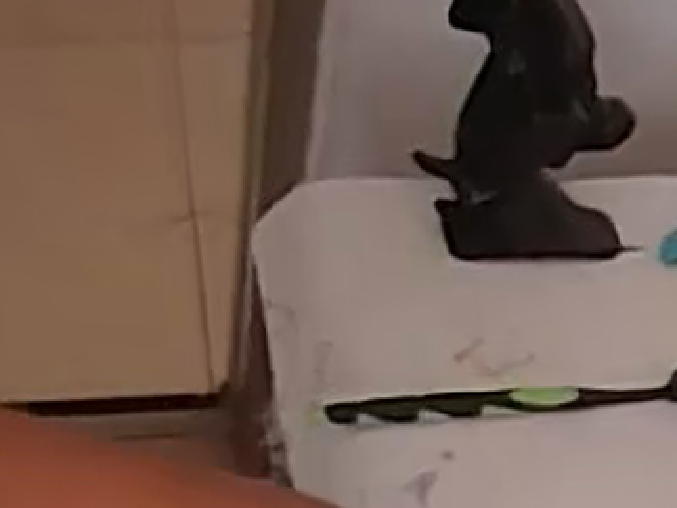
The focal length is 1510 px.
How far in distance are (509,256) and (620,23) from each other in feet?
0.97

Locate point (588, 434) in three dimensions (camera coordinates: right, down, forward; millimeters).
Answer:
(102, 74, 608)

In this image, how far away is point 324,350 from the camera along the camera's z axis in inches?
25.57

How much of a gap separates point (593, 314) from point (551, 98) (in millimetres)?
102

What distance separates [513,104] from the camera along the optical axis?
0.65m

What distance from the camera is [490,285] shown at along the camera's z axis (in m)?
0.67

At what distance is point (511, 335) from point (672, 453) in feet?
0.30

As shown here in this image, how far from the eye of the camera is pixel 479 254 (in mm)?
679

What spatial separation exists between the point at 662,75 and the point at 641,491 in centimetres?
42.8

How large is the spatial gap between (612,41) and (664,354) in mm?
344

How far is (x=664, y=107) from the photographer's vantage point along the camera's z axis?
0.96m

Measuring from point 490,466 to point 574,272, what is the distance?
124 mm

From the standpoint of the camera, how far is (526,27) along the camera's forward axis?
2.124 feet

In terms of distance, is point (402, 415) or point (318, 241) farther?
point (318, 241)

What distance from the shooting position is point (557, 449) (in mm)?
603

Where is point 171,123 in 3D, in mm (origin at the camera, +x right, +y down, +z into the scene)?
(-154, -122, 1428)

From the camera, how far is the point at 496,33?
0.67m

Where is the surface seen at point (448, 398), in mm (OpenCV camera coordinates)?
(45, 59, 609)

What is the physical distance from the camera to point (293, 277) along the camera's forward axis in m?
0.68
